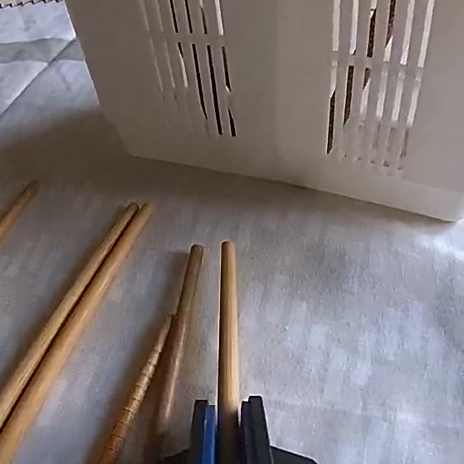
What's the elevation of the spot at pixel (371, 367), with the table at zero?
approximately 0 mm

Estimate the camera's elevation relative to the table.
approximately 132 mm

